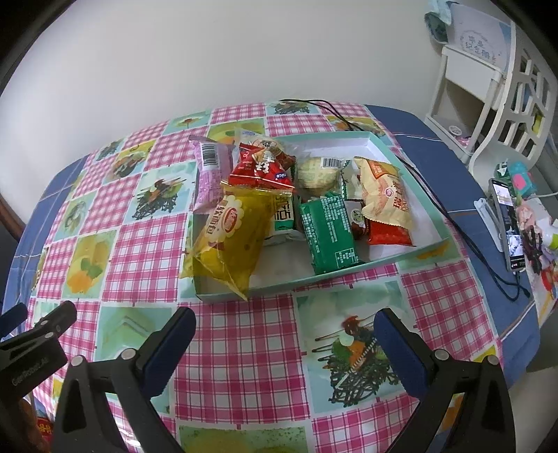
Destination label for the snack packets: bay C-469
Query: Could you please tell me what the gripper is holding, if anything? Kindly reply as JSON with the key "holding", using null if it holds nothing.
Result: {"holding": null}
Query: Which is the far one, the green packet at (330, 237) or the shallow box at (383, 251)?
Result: The shallow box
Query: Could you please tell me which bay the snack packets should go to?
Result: Bay C-469
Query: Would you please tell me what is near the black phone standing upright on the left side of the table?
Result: The phone is actually on the right side of the photo, near a white cable and some small colourful items.
Query: How far from the camera would you say the spot at (227, 240) is?
Result: 0.166 metres
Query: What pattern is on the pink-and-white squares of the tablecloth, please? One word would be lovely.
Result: Checked
